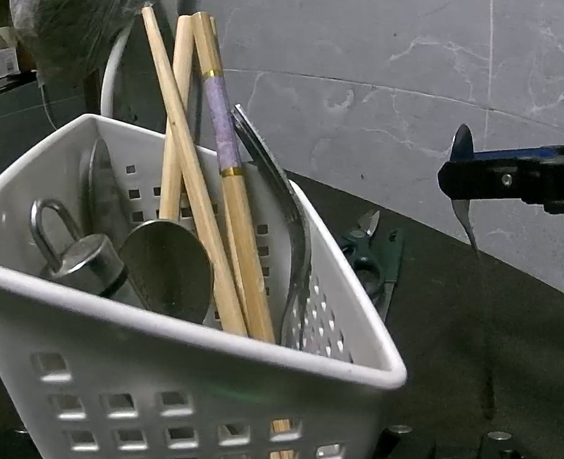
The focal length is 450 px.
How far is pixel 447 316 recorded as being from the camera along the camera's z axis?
13.28 inches

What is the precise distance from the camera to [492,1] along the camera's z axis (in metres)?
0.36

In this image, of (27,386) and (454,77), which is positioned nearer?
(27,386)

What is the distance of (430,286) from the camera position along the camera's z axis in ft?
1.24

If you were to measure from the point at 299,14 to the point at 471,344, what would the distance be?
0.45 meters

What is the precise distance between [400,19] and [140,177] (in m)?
0.40

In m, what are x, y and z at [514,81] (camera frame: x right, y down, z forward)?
(0.217, -0.141, 0.368)

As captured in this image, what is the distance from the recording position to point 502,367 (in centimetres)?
28.3

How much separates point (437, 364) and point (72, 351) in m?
0.27

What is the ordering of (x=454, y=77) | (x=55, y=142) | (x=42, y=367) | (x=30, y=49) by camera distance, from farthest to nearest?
(x=30, y=49) → (x=454, y=77) → (x=55, y=142) → (x=42, y=367)

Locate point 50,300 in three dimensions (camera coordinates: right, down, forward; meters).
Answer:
(-0.036, 0.010, 0.065)

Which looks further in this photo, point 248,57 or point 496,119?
point 248,57

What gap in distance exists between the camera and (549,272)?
0.39 metres

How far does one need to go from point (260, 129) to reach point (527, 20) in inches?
17.20

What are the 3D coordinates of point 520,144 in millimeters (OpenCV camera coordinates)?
(224, -85, 383)

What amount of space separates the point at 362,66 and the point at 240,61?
0.24m

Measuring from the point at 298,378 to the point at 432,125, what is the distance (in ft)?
1.43

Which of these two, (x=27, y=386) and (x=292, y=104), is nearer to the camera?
(x=27, y=386)

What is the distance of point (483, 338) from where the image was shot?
0.31m

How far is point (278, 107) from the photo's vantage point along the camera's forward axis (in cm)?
64.4

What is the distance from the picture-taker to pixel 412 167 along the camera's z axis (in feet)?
1.62

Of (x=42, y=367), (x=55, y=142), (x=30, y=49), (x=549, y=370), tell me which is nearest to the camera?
(x=42, y=367)

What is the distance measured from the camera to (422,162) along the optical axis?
1.577 ft
